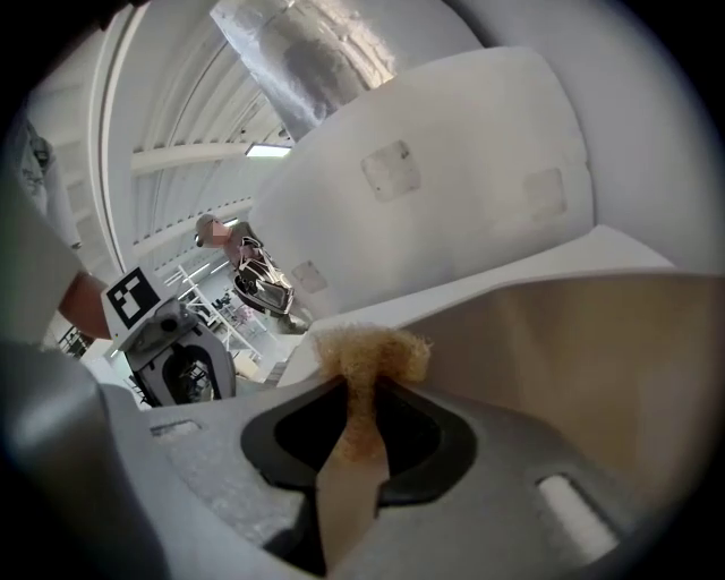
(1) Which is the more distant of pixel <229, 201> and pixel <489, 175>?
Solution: Pixel <229, 201> is deeper.
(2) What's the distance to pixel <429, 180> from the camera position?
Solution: 16.8 centimetres, roughly.
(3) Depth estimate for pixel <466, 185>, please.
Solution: Maybe 15.8 centimetres.
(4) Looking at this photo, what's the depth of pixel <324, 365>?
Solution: The depth is 11.4 centimetres.
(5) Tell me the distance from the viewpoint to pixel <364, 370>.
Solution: Roughly 10.5 centimetres.
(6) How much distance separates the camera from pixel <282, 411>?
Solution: Close to 5.6 centimetres.
